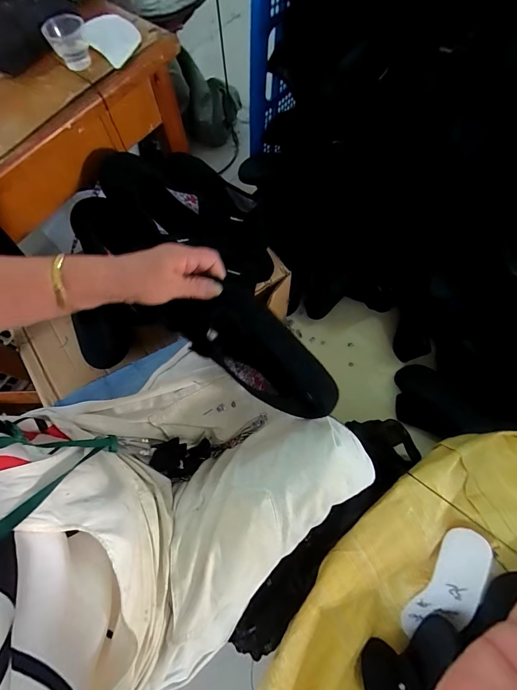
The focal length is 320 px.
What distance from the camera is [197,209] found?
54.1 centimetres

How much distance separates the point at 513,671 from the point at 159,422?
392mm

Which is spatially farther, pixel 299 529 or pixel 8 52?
pixel 8 52

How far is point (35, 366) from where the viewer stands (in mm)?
639

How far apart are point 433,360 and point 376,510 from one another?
0.460 m

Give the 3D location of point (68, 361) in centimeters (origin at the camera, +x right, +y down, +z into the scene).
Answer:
(-38.2, 3.4, 64.3)

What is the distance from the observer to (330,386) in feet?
1.450

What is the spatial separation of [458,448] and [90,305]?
0.659m

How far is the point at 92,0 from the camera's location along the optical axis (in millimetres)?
534

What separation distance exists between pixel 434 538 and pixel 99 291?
70.0 cm

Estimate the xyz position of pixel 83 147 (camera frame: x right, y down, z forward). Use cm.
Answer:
(-27.0, -30.3, 49.8)

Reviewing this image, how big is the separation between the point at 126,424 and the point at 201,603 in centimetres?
22.8

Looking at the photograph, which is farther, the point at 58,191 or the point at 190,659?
the point at 58,191

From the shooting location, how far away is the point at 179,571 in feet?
1.215

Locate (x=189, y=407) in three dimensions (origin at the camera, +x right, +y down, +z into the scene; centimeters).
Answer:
(-9.9, 8.9, 46.0)

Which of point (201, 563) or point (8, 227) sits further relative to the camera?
point (8, 227)

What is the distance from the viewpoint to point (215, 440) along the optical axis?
0.502 metres

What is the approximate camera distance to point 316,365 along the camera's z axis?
438 mm

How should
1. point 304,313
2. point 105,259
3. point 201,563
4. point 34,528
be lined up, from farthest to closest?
1. point 304,313
2. point 201,563
3. point 105,259
4. point 34,528

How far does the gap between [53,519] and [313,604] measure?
468 mm

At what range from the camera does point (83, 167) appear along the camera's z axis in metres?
0.522

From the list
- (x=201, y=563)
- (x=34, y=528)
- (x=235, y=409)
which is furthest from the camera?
(x=235, y=409)

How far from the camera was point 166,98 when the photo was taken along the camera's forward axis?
1.951 ft
